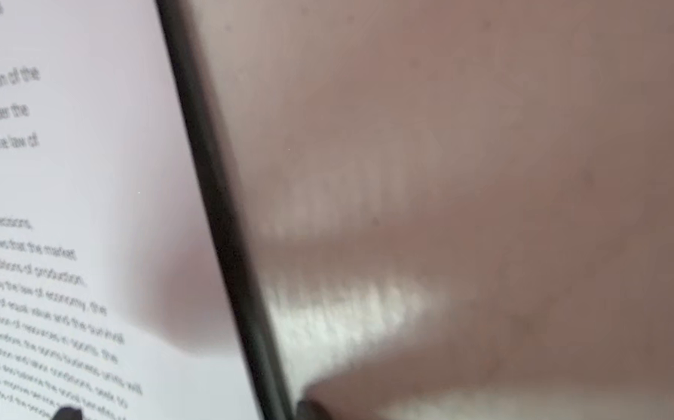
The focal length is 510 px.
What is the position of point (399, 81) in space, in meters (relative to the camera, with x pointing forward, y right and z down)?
(0.067, 0.007, -0.015)

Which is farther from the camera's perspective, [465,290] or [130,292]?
[130,292]

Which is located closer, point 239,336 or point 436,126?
point 436,126

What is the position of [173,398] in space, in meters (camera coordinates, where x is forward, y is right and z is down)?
(0.116, -0.038, 0.041)

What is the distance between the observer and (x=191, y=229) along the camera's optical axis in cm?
9.0

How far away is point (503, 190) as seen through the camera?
71mm

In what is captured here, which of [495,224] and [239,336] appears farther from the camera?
[239,336]

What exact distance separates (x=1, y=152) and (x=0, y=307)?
0.06 metres

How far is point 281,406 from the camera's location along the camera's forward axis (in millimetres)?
105

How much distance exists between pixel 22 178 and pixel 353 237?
2.82 inches

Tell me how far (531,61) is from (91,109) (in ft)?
0.22

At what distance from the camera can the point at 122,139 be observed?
8.4 centimetres

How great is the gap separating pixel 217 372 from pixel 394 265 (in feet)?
0.16

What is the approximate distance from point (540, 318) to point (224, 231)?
0.05 m

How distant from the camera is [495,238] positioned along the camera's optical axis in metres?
0.07

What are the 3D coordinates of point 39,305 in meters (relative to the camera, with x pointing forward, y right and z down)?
(0.119, -0.076, 0.024)

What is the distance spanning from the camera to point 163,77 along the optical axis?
0.251ft

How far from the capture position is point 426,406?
9.2cm

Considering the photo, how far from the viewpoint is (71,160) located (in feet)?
0.30

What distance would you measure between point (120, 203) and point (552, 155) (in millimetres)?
70

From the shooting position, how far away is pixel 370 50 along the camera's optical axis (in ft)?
0.22
